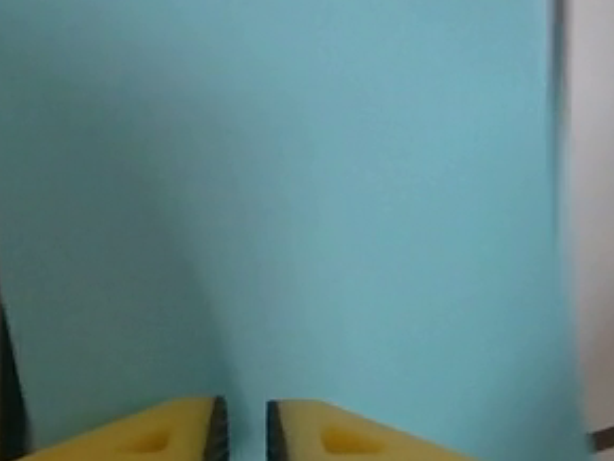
Pixel (481, 285) sits 5.5 inches from the camera.
The z-distance from the camera to pixel (408, 340) is 5.1 inches.
Weighing pixel (217, 117) against pixel (600, 37) for camera distance, the nearer is pixel (217, 117).
